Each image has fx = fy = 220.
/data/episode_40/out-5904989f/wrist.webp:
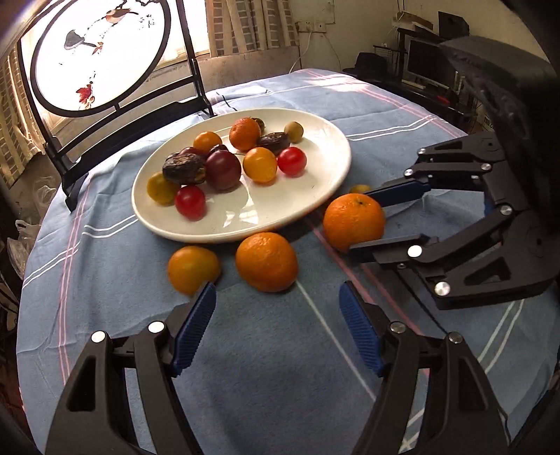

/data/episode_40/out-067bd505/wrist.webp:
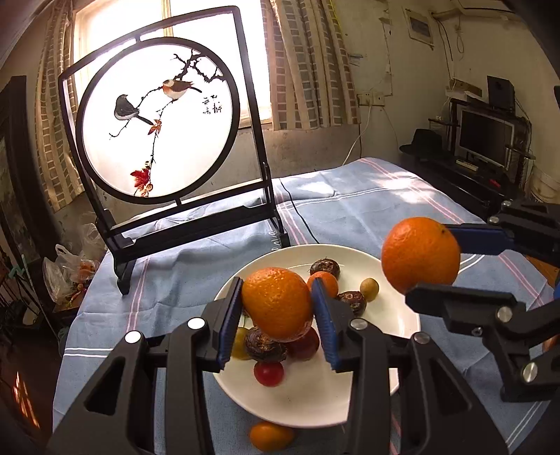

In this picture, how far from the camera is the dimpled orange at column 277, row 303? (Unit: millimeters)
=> 96
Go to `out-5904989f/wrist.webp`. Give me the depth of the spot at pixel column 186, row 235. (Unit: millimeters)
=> 150
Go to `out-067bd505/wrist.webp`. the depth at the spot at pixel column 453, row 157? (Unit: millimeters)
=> 858
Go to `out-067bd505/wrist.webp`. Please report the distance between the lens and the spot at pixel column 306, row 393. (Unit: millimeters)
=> 175
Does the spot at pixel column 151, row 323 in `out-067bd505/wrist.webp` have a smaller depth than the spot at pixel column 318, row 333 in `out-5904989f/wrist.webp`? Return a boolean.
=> False
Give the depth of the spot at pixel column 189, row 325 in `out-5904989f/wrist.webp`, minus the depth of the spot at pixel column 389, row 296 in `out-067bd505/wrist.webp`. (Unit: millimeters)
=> -169
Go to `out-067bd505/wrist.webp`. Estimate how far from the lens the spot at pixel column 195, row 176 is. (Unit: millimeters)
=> 354
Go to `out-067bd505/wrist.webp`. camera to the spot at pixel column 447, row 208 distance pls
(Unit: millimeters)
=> 383
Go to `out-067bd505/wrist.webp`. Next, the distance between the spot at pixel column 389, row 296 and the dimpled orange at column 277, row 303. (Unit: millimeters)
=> 219
